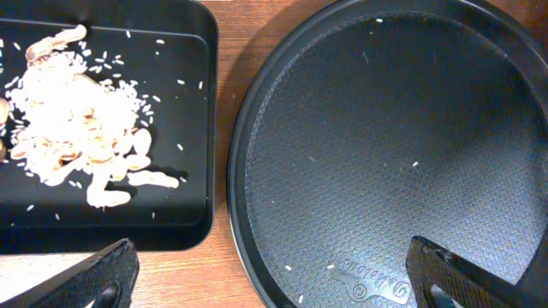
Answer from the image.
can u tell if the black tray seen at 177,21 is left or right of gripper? Left
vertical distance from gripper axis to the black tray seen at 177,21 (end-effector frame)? 70 millimeters up
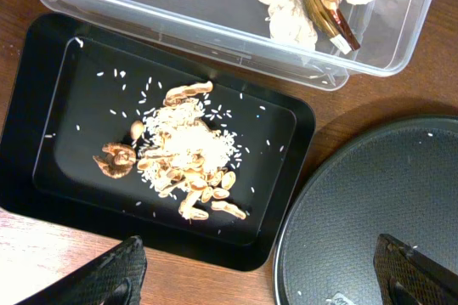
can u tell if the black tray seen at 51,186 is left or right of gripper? Left
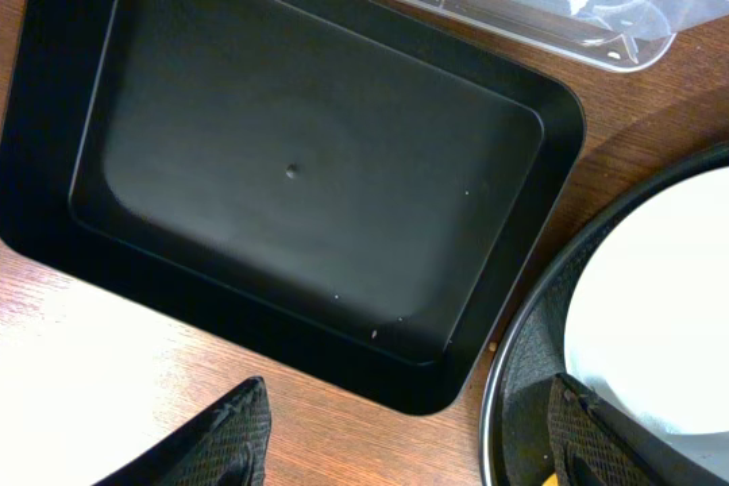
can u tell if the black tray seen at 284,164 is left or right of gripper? Left
